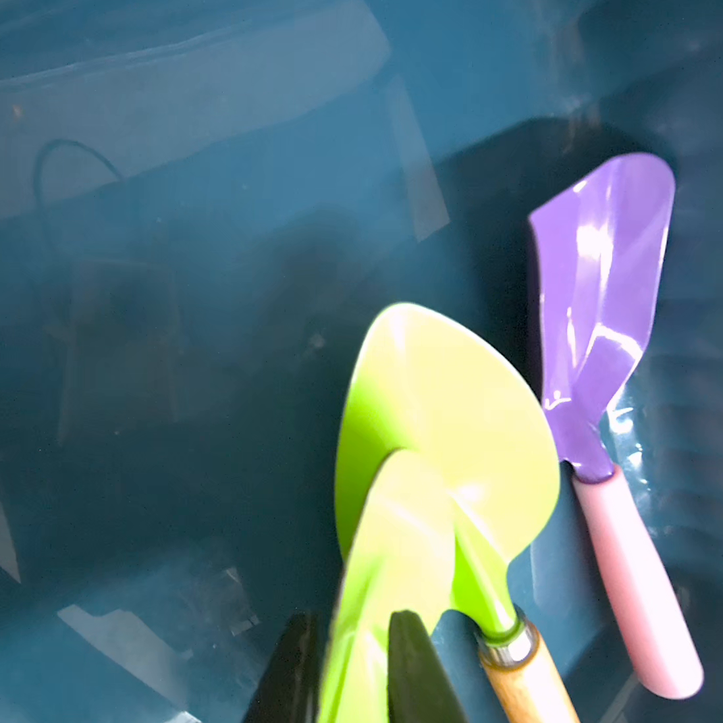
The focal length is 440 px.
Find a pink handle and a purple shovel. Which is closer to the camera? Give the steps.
Pink handle: at (662, 656), depth ≈ 17.6 cm
Purple shovel: at (601, 230), depth ≈ 13.1 cm
Compare the depths: 13.1 < 17.6
Closer to the camera: purple shovel
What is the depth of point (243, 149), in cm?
9.6
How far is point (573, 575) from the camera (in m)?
0.187
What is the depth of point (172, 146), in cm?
8.9
